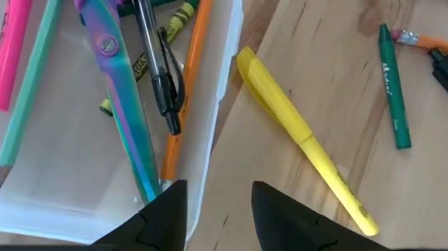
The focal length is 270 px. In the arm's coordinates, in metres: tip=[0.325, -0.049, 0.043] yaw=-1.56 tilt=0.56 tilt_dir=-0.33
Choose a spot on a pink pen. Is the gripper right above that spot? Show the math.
Pink pen: at (14, 15)
Going straight down, the gripper lands at: (203, 195)
Gap right in the picture ≈ -0.100 m
Gap up in the picture ≈ 0.089 m
Picture right, in the arm's axes = (cos(yaw), sin(yaw)) = (cos(-1.56), sin(-1.56)) = (0.011, -1.000)
Picture up, in the arm's axes = (-sin(yaw), cos(yaw)) = (1.000, 0.011)
Move = gap right × picture right + gap up × picture up = -0.100 × (0.011, -1.000) + 0.089 × (1.000, 0.011) = (0.088, 0.101) m
Target = tip + move = (0.325, -0.049) + (0.088, 0.101) = (0.413, 0.052) m
Length of the move = √(0.088² + 0.101²) = 0.134 m
Lined up (within 0.02 m)? 0.134 ≥ 0.02, so no
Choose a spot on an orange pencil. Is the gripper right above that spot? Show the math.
Orange pencil: at (168, 174)
Going straight down, the gripper lands at: (203, 195)
Gap right in the picture ≈ -0.021 m
Gap up in the picture ≈ 0.011 m
Picture right, in the arm's axes = (cos(yaw), sin(yaw)) = (cos(-1.56), sin(-1.56)) = (0.011, -1.000)
Picture up, in the arm's axes = (-sin(yaw), cos(yaw)) = (1.000, 0.011)
Move = gap right × picture right + gap up × picture up = -0.021 × (0.011, -1.000) + 0.011 × (1.000, 0.011) = (0.011, 0.021) m
Target = tip + move = (0.325, -0.049) + (0.011, 0.021) = (0.336, -0.028) m
Length of the move = √(0.011² + 0.021²) = 0.024 m
Lined up (within 0.02 m)? 0.024 ≥ 0.02, so no
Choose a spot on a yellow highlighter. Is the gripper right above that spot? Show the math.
Yellow highlighter: at (266, 90)
Going straight down, the gripper lands at: (203, 195)
Gap right in the picture ≈ 0.034 m
Gap up in the picture ≈ 0.059 m
Picture right, in the arm's axes = (cos(yaw), sin(yaw)) = (cos(-1.56), sin(-1.56)) = (0.011, -1.000)
Picture up, in the arm's axes = (-sin(yaw), cos(yaw)) = (1.000, 0.011)
Move = gap right × picture right + gap up × picture up = 0.034 × (0.011, -1.000) + 0.059 × (1.000, 0.011) = (0.059, -0.033) m
Target = tip + move = (0.325, -0.049) + (0.059, -0.033) = (0.384, -0.082) m
Length of the move = √(0.059² + (-0.033)²) = 0.068 m
Lined up (within 0.02 m)? 0.068 ≥ 0.02, so no
